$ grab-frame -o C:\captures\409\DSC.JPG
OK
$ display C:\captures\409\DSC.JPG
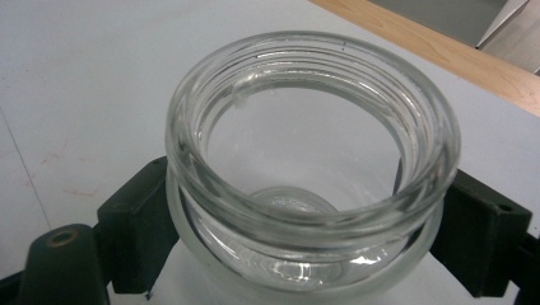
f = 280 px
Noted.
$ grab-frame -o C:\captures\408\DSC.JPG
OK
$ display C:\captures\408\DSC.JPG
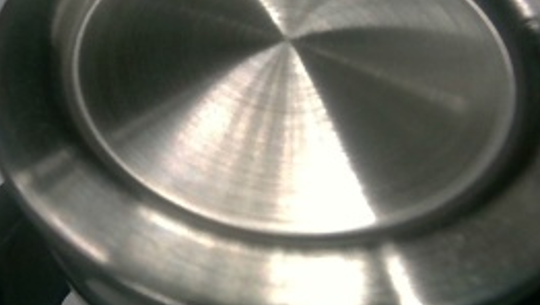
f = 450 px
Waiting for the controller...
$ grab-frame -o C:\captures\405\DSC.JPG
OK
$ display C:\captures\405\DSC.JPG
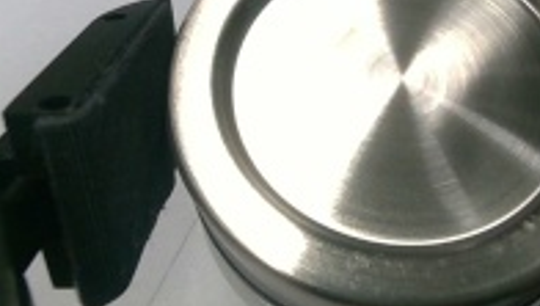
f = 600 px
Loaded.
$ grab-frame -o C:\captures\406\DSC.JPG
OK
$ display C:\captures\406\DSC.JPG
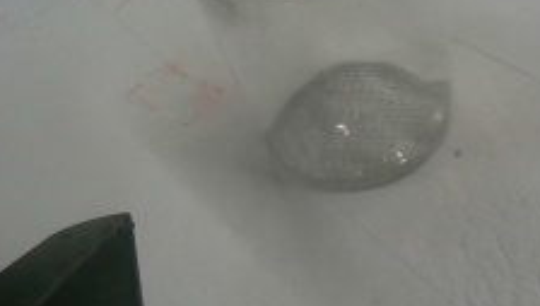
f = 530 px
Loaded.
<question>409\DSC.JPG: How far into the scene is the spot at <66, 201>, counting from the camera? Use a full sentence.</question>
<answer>The image puts the spot at <66, 201> at a depth of 6 inches.</answer>
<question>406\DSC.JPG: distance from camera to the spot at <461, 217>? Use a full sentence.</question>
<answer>The spot at <461, 217> has a depth from the camera of 7 inches.</answer>
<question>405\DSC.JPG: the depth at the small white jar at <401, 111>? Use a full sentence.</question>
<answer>In camera coordinates, the small white jar at <401, 111> has a depth of 3 inches.</answer>
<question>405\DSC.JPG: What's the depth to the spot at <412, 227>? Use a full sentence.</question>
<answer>The spot at <412, 227> lies at roughly 3 inches from the camera.</answer>
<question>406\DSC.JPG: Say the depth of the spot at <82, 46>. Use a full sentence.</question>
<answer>The camera is separated from the spot at <82, 46> by 12 inches.</answer>
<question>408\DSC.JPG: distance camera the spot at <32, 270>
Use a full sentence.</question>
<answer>The distance between the camera and the spot at <32, 270> comes out to 3 inches.</answer>
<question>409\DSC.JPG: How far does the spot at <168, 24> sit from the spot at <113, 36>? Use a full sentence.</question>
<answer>The spot at <113, 36> and the spot at <168, 24> sit about 2 inches from each other.</answer>
